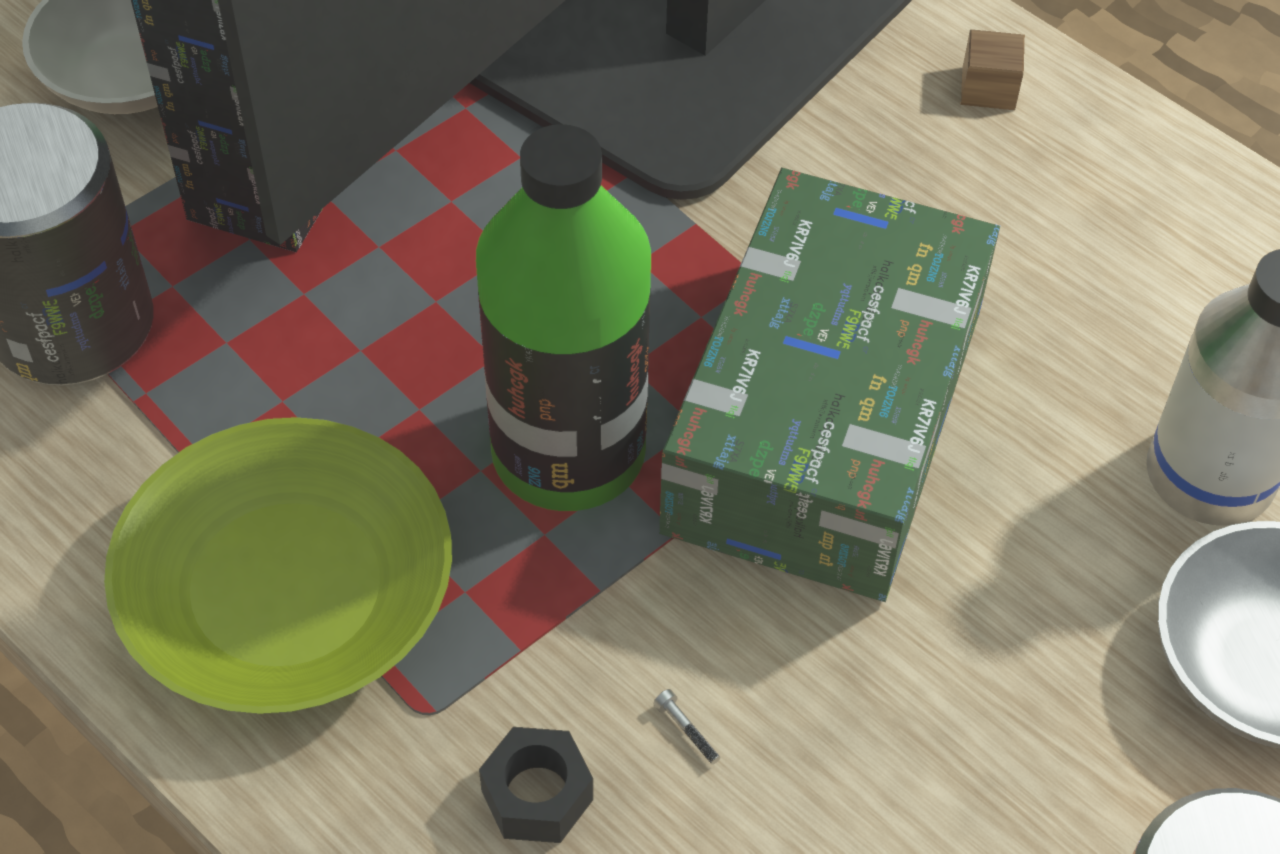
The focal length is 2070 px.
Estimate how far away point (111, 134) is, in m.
1.015
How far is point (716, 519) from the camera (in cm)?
85.8
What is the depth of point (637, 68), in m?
1.028
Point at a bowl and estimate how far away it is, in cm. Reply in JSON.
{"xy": [90, 54], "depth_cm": 104.0}
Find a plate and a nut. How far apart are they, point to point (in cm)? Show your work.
Plate: at (278, 565), depth ≈ 86.8 cm
Nut: at (531, 755), depth ≈ 81.3 cm
Difference across the image ≈ 13.0 cm
Depth difference = 86.8 − 81.3 = 5.5 cm
Distance = √(difference across the image² + depth difference²) = √(13.0² + 5.5²) = 14.1 cm
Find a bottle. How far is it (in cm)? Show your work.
Pixel: (565, 328)
Opposite edges: (480, 317), (649, 317)
Size in pixels = 649 − 480 = 169 px
True size ≈ 6.6 cm
Distance = focal length × true size / size in pixels = 2070 × 6.6 / 169 = 80.8 cm
